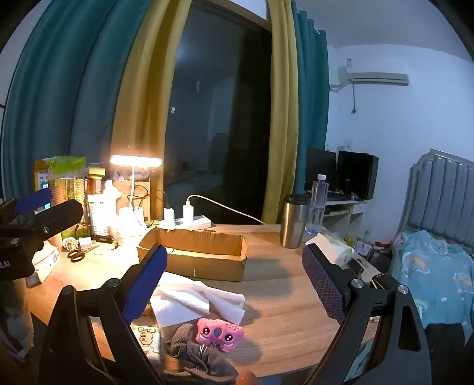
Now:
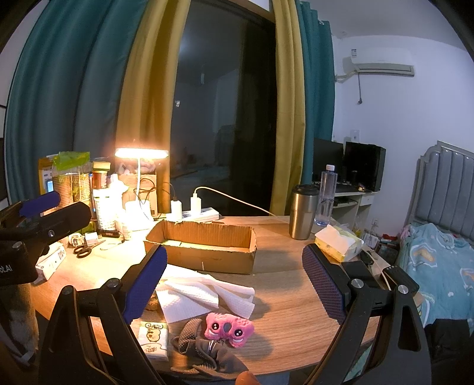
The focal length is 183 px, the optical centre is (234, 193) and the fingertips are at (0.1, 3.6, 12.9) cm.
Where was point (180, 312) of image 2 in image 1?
[172, 317]
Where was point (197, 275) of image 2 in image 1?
[189, 282]
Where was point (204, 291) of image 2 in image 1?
[196, 297]
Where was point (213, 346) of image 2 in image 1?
[204, 350]
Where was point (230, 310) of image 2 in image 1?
[221, 316]
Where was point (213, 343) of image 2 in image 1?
[204, 347]
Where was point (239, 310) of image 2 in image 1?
[229, 316]
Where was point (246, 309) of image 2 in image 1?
[236, 315]
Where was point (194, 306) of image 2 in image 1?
[186, 311]
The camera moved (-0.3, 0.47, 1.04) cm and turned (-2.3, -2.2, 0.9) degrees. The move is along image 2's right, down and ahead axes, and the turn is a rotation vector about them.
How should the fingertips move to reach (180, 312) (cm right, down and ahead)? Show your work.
Same point in image 1: (172, 317)
Lens distortion: too large to triangulate
Depth by eye ~ 24.7 cm
Right of the camera ~ -8.9 cm
Down from the camera ~ 19.8 cm
From the fingertips = (right, down, depth) - fingertips = (-8.9, 19.8, 24.7) - (0.1, 3.6, 12.9) = (-9.0, 16.2, 11.8) cm
Between the fingers? no
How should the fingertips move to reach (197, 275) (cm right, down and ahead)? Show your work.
Same point in image 1: (189, 282)
Lens distortion: too large to triangulate
Depth by eye ~ 30.3 cm
Right of the camera ~ -6.6 cm
Down from the camera ~ 14.9 cm
From the fingertips = (right, down, depth) - fingertips = (-6.6, 14.9, 30.3) - (0.1, 3.6, 12.9) = (-6.7, 11.3, 17.4) cm
Between the fingers? no
